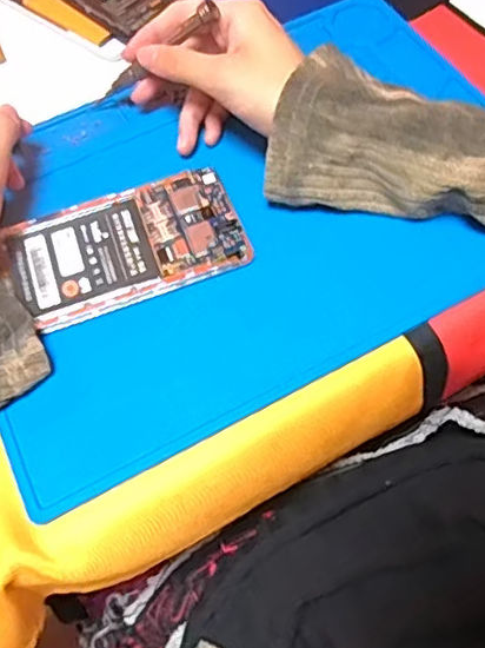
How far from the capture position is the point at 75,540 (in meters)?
0.30

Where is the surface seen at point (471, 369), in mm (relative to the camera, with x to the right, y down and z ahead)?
(116, 23, 348)

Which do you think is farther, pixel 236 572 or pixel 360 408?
pixel 236 572

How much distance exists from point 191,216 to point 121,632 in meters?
0.26

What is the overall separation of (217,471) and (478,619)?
13.7 centimetres

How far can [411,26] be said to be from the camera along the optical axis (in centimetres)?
43.7

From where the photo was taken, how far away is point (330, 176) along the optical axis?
35.0cm

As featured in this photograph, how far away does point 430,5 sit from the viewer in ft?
1.49

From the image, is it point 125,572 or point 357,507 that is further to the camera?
point 357,507

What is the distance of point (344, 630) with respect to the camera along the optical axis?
33.4 cm

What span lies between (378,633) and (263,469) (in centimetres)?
9.2

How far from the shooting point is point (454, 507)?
0.35 metres

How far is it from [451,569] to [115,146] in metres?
0.29

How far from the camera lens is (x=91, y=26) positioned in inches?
17.79

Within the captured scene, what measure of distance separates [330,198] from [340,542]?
17.6cm

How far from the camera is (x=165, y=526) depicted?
0.32m

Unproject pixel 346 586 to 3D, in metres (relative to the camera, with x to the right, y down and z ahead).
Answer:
(0.051, 0.127, 0.343)

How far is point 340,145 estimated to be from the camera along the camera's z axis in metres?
0.34

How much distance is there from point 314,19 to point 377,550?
33.3cm

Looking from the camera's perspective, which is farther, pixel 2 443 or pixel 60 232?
pixel 60 232

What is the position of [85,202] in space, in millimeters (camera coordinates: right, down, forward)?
(-88, -68, 379)
